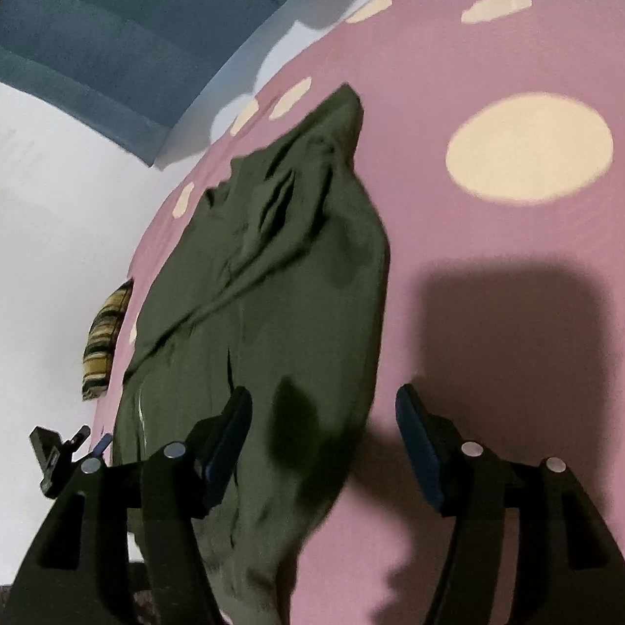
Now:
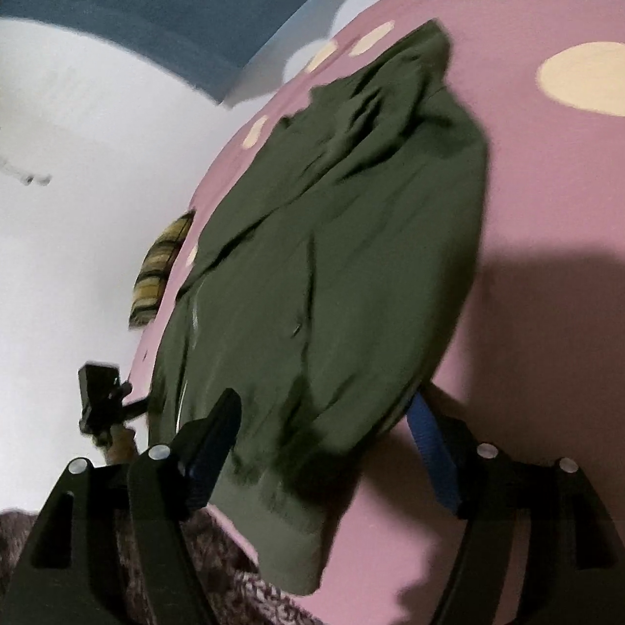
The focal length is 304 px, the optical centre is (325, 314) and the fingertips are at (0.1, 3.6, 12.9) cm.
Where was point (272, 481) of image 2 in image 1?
[229, 573]
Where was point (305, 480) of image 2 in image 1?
[256, 569]
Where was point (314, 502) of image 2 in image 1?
[265, 586]
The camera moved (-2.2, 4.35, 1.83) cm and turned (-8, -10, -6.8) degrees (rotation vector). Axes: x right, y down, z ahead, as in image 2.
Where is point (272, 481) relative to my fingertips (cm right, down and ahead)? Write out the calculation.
Match in image 1: (229, 573)
Lens distortion: too large to triangulate
Estimated depth ≈ 14.0 cm
Right of the camera ≈ -2.8 cm
Down from the camera ≈ 8.8 cm
From the fingertips = (right, down, depth) − fingertips = (-2.8, 8.8, 14.0) − (0.1, 3.6, 12.9) = (-2.9, 5.2, 1.1) cm
Between the fingers? no
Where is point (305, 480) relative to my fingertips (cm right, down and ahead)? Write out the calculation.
Match in image 1: (256, 569)
Lens distortion: too large to triangulate
Estimated depth ≈ 12.7 cm
Right of the camera ≈ -0.9 cm
Down from the camera ≈ 7.8 cm
From the fingertips = (right, down, depth) − fingertips = (-0.9, 7.8, 12.7) − (0.1, 3.6, 12.9) = (-1.0, 4.2, -0.2) cm
Between the fingers? no
